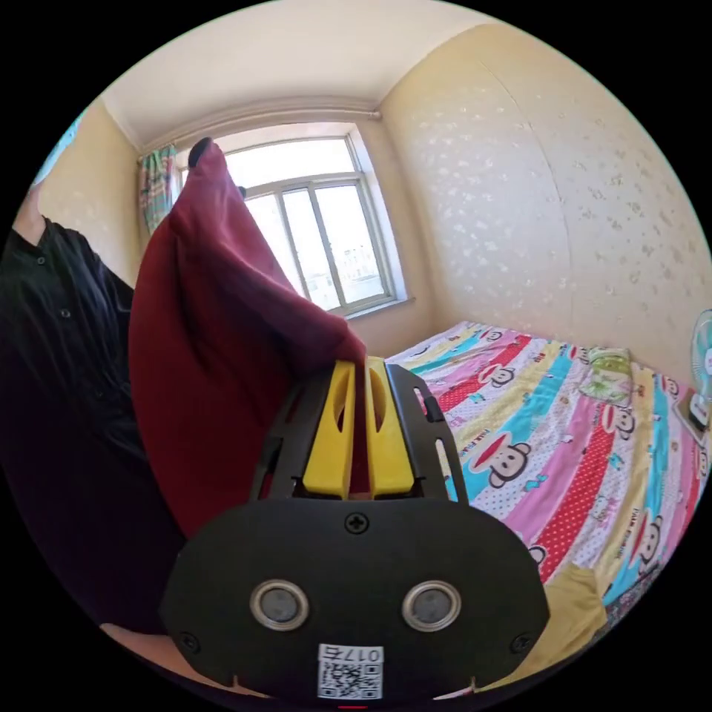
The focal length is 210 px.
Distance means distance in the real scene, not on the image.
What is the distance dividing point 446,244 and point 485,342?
861 millimetres

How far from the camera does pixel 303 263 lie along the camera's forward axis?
5.191ft

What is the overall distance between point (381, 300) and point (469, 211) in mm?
1088

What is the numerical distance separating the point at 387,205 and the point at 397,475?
1973 mm

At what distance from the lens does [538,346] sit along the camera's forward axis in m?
0.925

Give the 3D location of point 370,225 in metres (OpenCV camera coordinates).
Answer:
(0.140, -1.288, 1.663)

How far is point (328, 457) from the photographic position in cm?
6.8

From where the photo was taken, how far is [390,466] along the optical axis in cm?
6.5

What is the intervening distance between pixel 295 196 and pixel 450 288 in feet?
5.116

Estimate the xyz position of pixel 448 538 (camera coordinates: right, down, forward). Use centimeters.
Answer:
(2.4, 4.4, 3.9)

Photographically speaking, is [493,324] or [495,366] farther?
[493,324]

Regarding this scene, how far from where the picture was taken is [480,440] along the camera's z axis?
23.13 inches

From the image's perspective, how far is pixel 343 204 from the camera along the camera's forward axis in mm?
1554

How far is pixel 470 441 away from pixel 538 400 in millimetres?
364

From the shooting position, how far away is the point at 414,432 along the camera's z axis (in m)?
0.075

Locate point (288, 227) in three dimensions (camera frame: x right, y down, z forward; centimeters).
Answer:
(-54.7, -112.5, 143.4)

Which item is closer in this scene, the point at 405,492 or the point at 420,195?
the point at 405,492

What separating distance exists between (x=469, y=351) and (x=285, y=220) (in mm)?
1701

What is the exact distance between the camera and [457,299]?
5.146ft

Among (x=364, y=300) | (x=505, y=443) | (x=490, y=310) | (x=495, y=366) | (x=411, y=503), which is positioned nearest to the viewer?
(x=411, y=503)

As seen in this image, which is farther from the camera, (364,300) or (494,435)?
(364,300)

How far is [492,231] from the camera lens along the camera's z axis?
3.298ft

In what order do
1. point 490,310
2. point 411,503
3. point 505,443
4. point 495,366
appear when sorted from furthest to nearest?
point 490,310, point 495,366, point 505,443, point 411,503
